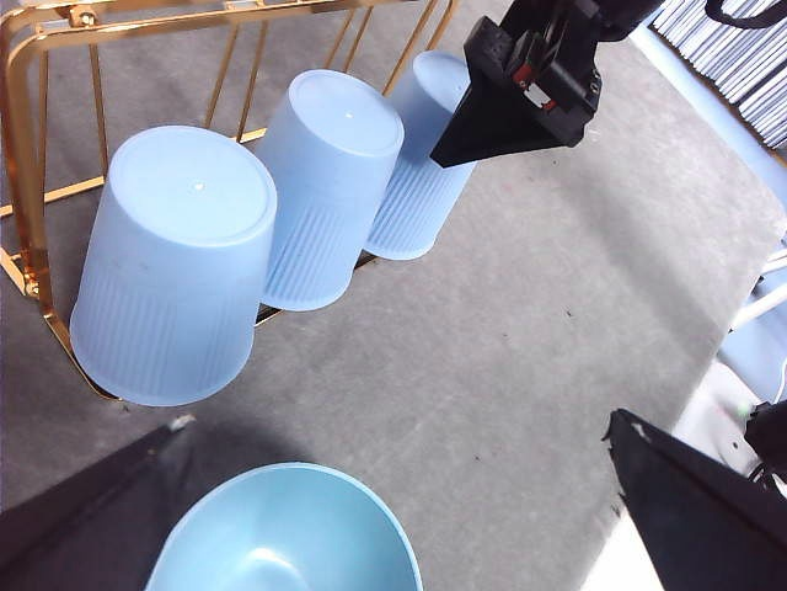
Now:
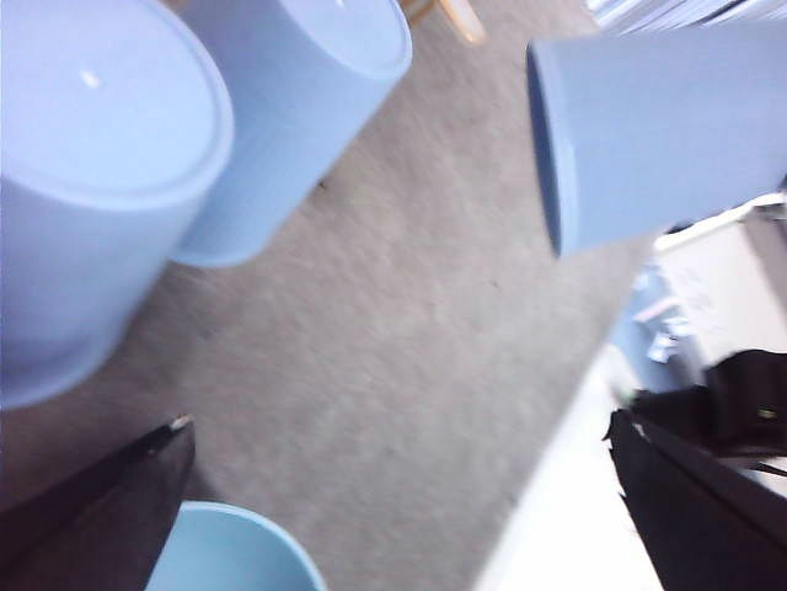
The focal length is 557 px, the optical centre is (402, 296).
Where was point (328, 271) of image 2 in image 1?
[407, 315]
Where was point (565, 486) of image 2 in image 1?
hidden
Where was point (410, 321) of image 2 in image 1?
[485, 350]
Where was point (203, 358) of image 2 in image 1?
[313, 385]
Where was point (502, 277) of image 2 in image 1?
[577, 306]
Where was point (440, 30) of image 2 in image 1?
hidden
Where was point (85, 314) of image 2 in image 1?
[214, 321]
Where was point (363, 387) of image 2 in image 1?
[446, 404]
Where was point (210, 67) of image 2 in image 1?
[265, 168]
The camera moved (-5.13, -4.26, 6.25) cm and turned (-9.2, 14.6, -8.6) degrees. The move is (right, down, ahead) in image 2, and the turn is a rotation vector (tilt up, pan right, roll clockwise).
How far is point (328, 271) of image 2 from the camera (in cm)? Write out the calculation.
Match in image 1: (407, 315)
Lens distortion: small
With the camera's turn undone = (407, 315) rotated by (9.2, -14.6, 8.6) degrees = (266, 214)
Parallax in x = 266 - 328 = -62 px
Pixels from centre = 266 - 402 = -136 px
Depth = (focal length * move right - pixels from centre * move ahead) / parallax = (557 * (-5.13) - (-136) * 6.25) / (-62) = (-2857.41 - (-850)) / (-62) = -2007.41 / (-62) = 32.4 cm
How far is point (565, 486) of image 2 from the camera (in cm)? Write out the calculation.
Match in image 1: hidden, so can't triangulate
Depth ~ 42.3 cm
